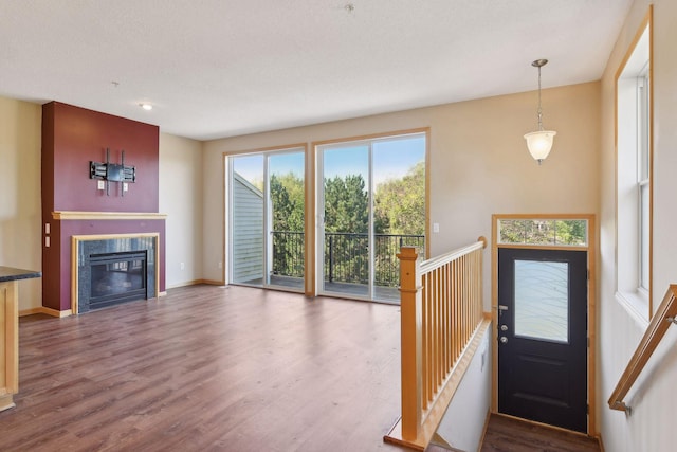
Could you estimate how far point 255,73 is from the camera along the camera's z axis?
3768 millimetres

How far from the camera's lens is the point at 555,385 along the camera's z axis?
400 cm

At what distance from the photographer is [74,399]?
2.48 m

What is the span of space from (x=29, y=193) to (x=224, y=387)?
13.5ft

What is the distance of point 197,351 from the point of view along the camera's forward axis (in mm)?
3367

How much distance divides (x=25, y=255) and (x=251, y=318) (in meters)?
3.04

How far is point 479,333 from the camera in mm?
3922

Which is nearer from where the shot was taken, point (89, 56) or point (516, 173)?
point (89, 56)

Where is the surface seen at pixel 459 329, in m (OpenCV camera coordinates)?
(1.08, 0.92, 3.25)

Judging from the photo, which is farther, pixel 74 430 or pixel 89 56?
pixel 89 56

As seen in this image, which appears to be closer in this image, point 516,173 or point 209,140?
point 516,173

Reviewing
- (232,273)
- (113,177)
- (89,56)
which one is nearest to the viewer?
(89,56)

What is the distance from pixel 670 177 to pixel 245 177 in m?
5.99

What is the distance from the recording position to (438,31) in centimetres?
290

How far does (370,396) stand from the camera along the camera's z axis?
2.55m

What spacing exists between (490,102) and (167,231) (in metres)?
5.44

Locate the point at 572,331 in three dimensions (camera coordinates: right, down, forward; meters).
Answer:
(2.52, 1.14, 3.94)

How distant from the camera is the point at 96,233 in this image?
497 centimetres

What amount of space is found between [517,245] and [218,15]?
3799 mm

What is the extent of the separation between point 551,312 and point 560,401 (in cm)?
95

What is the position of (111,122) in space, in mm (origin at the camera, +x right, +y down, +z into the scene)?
(-3261, -1490, 5258)

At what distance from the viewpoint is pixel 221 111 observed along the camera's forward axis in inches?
201

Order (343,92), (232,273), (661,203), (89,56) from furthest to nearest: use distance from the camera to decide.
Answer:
1. (232,273)
2. (343,92)
3. (89,56)
4. (661,203)
